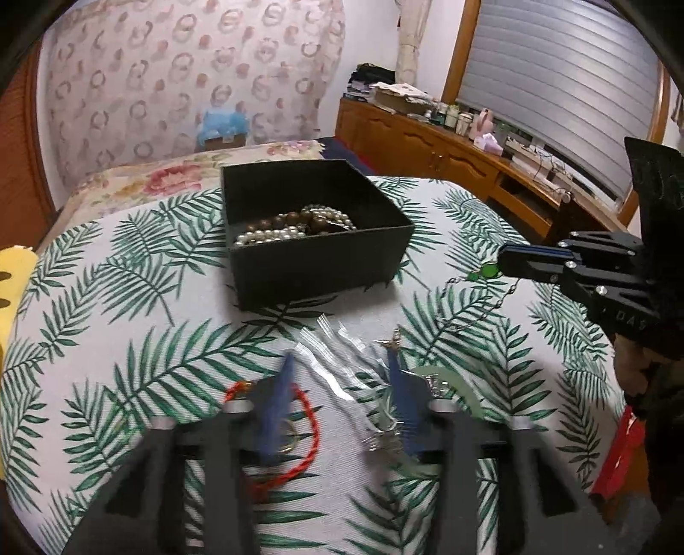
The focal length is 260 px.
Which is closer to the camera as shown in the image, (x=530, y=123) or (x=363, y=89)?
(x=530, y=123)

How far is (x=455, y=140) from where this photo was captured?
1.182 m

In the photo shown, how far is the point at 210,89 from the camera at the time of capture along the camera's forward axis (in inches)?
50.49

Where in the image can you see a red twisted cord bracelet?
(310, 427)

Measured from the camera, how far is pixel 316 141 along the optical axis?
1330mm

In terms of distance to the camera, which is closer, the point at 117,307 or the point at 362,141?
the point at 117,307

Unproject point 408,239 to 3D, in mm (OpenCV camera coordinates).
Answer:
(49, -38, 186)

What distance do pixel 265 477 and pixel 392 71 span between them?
2427 millimetres

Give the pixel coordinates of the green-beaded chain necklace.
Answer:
(483,273)

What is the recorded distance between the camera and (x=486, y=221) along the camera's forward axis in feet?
1.164

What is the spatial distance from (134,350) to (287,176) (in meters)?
0.204

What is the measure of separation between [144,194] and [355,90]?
182.0 centimetres

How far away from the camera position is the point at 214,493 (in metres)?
0.043

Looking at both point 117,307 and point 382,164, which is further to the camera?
point 382,164

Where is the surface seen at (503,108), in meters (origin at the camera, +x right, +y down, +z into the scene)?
(1.075, -1.211, 1.182)

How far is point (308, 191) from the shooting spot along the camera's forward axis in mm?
256

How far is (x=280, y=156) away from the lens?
1.118 meters

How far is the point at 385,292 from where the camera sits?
0.211 meters

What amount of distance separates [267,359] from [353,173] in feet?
0.623

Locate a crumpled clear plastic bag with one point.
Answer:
(338, 359)
